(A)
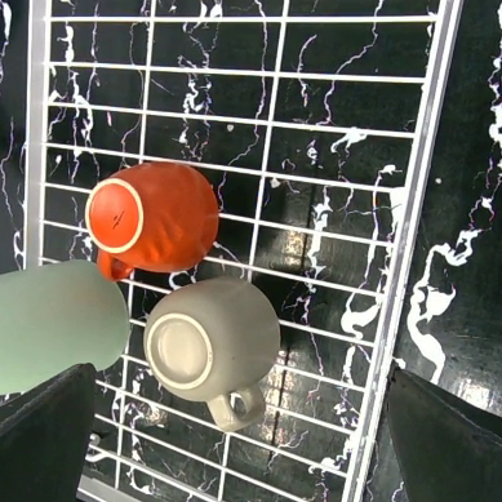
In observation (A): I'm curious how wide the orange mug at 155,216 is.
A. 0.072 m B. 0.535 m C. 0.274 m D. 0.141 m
A
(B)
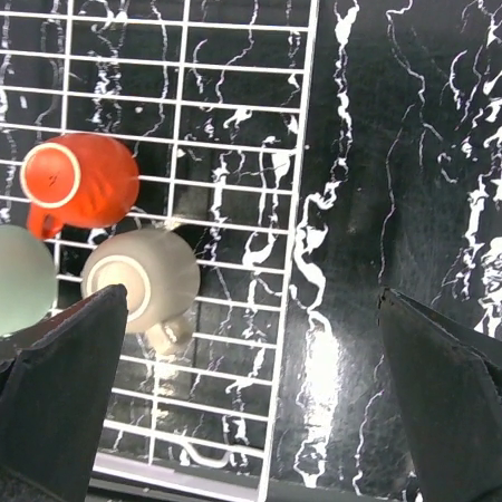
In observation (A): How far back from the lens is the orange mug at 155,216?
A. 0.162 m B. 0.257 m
B
